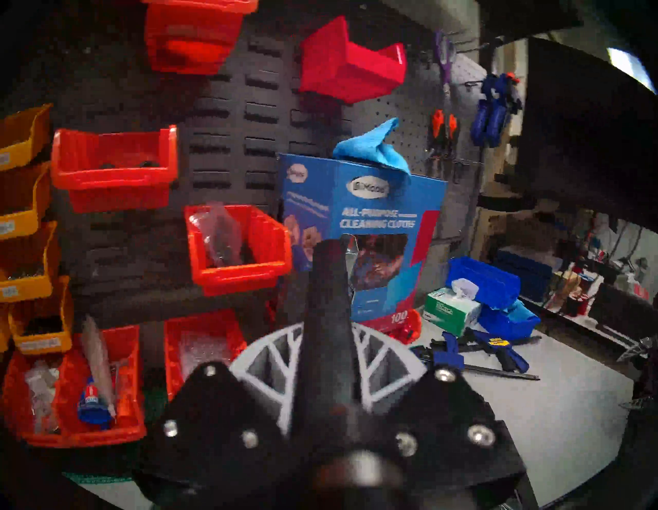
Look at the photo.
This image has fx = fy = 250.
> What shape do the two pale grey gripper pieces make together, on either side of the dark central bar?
Roughly a half circle
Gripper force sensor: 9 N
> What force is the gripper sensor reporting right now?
The gripper force sensor is reporting 9 N.
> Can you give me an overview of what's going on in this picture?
A robot's gripper is facing a workshop bench with a dark pegboard wall behind it. Red and yellow bins hold small parts, and a blue carton of cleaning cloths stands near the middle. Hand tools hang on the wall, and more tools and a small tissue box sit on the pale worktop to the right.
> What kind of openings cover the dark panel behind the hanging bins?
Rows of slots and small holes
> From the viewpoint of this shot, is the surface at <551, 256> under 2 m away? True or false?
True.
